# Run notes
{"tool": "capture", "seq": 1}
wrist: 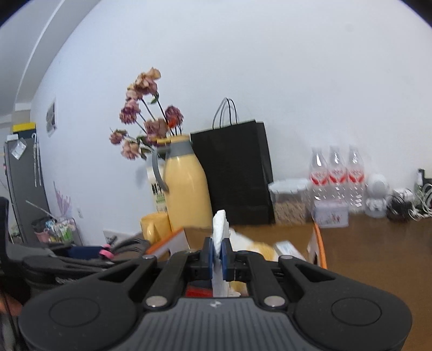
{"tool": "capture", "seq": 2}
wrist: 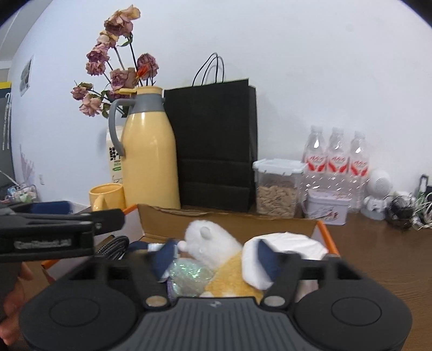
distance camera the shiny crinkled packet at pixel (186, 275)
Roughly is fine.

Approx. 206 mm

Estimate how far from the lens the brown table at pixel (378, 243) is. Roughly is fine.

Approx. 318 mm

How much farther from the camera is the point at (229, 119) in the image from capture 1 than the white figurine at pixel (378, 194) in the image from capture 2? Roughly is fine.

288 mm

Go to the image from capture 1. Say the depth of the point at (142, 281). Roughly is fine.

Approx. 71 mm

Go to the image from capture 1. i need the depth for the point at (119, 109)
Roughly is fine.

Approx. 962 mm

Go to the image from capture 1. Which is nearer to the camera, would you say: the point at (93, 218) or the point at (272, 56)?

The point at (272, 56)

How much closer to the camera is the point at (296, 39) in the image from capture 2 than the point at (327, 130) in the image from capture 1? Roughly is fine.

149 mm

